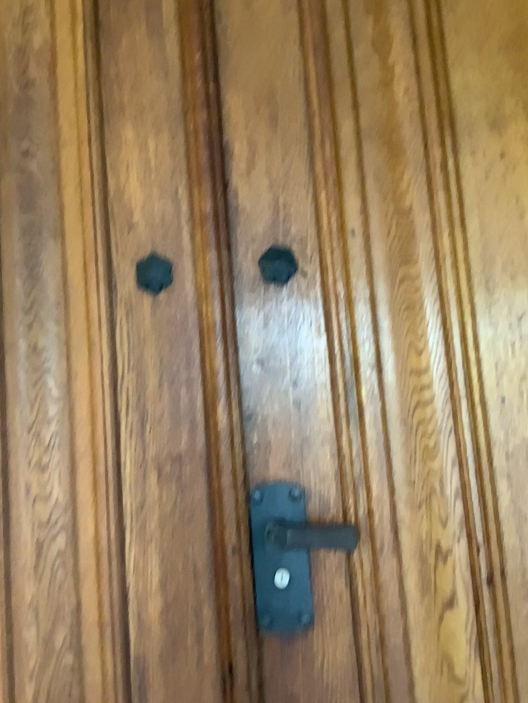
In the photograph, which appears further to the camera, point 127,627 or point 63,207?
point 63,207

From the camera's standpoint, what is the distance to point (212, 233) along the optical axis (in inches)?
44.8

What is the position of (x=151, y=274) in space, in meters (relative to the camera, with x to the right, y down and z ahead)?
(-0.18, -0.13, 1.16)

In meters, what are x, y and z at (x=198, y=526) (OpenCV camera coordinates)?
(-0.10, 0.27, 1.11)

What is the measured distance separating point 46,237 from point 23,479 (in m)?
0.40

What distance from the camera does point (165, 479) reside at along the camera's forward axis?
3.70ft

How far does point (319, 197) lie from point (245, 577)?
1.98 feet

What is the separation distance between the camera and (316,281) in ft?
3.74

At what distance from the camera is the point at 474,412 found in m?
1.08

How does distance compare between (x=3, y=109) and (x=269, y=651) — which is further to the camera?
(x=3, y=109)

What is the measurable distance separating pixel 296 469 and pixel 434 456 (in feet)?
0.69

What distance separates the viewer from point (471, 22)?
1.17 m

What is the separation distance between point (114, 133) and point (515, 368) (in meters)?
0.75

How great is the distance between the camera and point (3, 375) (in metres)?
1.14

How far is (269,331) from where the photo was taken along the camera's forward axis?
3.74 feet

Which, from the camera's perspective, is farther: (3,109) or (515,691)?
(3,109)

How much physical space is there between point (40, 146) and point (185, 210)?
0.92 feet

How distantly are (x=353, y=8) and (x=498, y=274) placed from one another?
0.50 metres

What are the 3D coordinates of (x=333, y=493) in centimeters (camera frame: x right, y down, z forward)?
(11, 22, 110)

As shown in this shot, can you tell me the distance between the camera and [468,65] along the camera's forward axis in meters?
1.16

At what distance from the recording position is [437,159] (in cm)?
113
